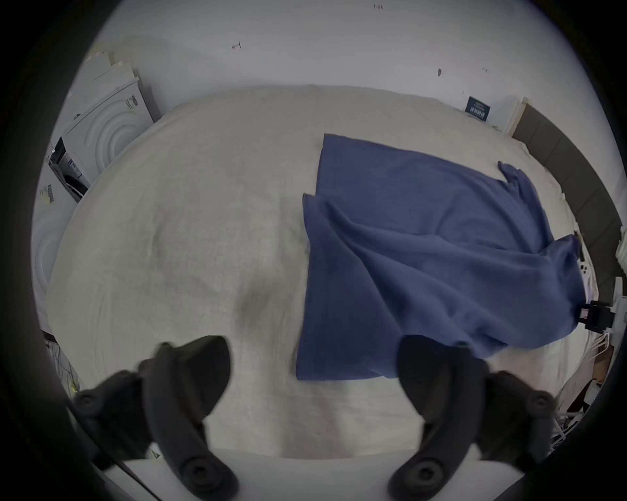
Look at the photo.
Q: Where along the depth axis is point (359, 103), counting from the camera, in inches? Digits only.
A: 16.3
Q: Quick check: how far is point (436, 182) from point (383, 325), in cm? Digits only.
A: 23.0
